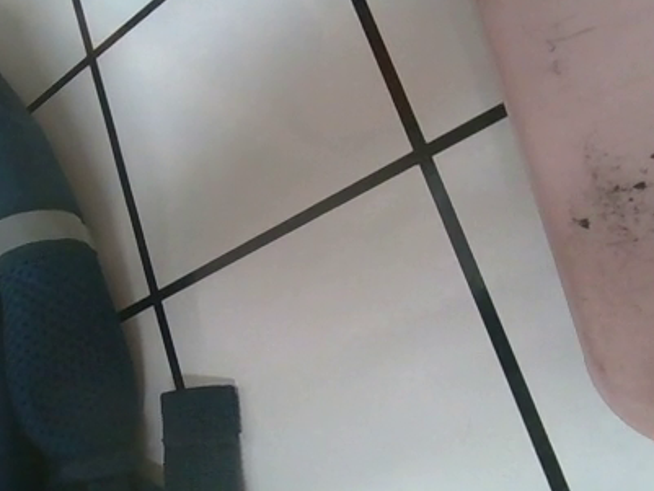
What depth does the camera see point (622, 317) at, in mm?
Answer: ~125 mm.
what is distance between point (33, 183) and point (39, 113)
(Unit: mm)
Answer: ~68 mm.
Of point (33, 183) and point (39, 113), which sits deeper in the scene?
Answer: Point (39, 113).
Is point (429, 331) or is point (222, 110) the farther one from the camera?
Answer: Point (222, 110).
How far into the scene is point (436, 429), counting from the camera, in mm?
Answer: ~166 mm.
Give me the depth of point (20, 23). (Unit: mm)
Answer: ~269 mm.
